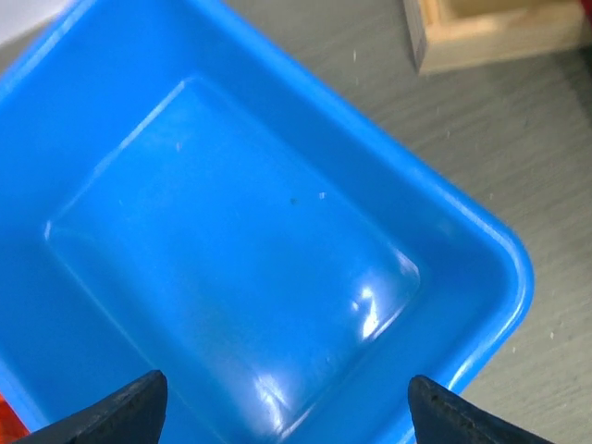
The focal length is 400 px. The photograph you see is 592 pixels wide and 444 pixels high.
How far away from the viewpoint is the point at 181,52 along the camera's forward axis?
0.365 m

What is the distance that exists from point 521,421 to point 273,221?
287 mm

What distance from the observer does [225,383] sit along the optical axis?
359 millimetres

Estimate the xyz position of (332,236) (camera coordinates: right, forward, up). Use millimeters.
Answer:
(33, 359, -13)

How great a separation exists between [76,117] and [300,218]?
21.4 centimetres

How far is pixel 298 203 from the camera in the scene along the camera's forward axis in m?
0.365

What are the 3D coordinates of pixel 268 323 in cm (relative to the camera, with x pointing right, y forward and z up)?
(-2.5, 36.0, -9.1)

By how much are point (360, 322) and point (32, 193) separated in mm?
315

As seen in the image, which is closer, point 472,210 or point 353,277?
point 472,210

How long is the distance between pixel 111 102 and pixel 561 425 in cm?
49.8

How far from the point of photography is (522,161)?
349 millimetres

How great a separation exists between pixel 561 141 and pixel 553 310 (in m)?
0.148

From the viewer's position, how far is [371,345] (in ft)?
1.128

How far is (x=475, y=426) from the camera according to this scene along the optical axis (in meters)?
0.076

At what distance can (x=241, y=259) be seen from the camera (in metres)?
0.368

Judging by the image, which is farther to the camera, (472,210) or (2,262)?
(2,262)

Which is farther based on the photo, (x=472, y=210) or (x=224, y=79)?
(x=224, y=79)

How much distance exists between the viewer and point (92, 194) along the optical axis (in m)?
0.392

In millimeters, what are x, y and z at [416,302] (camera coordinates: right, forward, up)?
(104, 343, -69)

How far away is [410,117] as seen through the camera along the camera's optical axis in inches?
14.17

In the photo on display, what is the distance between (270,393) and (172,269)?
145 millimetres
